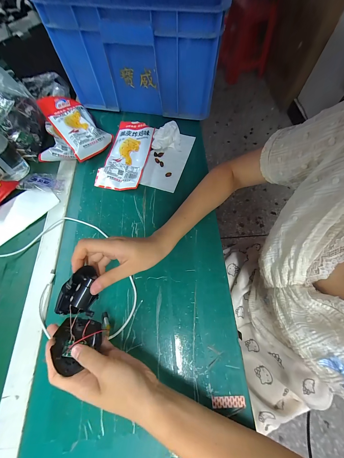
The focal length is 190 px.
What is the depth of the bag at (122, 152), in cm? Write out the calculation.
Edges: (137, 121), (114, 190)
Physical size ≈ 16.8 cm
Size in the image = √((137 - 114)² + (190 - 121)²) = 73 px
Distance from the camera = focal length × physical size / size in the image = 190 × 16.8 / 73 = 43.7 cm
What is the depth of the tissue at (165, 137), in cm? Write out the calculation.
Edges: (172, 120), (172, 148)
Physical size ≈ 6.5 cm
Size in the image = 148 - 120 = 28 px
Distance from the camera = focal length × physical size / size in the image = 190 × 6.5 / 28 = 44.1 cm
